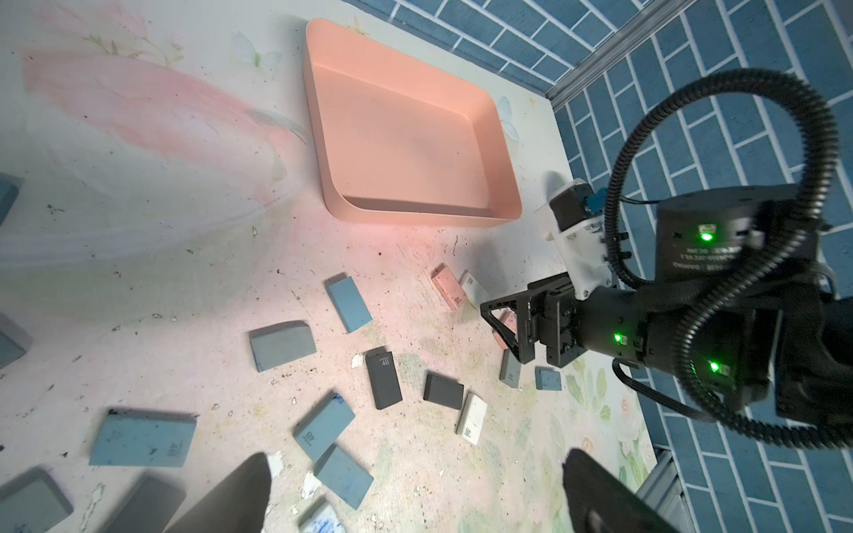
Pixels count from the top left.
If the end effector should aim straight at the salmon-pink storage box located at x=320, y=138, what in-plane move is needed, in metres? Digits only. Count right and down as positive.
[-0.088, -0.077]
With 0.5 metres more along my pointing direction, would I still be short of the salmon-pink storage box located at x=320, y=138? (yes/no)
No.
